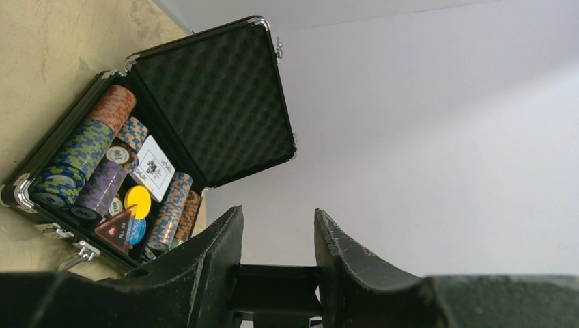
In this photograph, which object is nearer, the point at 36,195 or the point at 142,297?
the point at 142,297

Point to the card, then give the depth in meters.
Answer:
[157,171], 0.471 meters

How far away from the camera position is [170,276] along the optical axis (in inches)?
2.68

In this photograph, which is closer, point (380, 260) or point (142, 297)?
point (142, 297)

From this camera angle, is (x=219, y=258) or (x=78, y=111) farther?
(x=78, y=111)

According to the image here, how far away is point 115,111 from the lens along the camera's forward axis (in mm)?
366

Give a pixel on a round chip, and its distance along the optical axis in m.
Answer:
(119,154), 0.385 m

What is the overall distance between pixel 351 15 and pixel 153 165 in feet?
1.780

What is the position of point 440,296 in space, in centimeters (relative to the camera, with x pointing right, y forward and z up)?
(1.6, 3.3, -1.5)

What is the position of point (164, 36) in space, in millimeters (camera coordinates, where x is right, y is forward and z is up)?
(-251, 564, 252)

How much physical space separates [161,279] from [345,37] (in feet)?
2.411

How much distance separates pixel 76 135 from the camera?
12.77 inches

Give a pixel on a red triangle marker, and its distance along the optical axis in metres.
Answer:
(117,230), 0.388 metres

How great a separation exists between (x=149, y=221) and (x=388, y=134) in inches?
20.17

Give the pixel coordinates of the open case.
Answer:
(219,102)

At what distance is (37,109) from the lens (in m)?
0.314

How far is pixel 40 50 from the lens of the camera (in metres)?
0.322

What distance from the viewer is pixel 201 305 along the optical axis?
70mm

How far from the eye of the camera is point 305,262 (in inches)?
26.56

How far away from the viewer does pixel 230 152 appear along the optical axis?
577 mm

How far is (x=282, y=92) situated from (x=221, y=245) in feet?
1.450
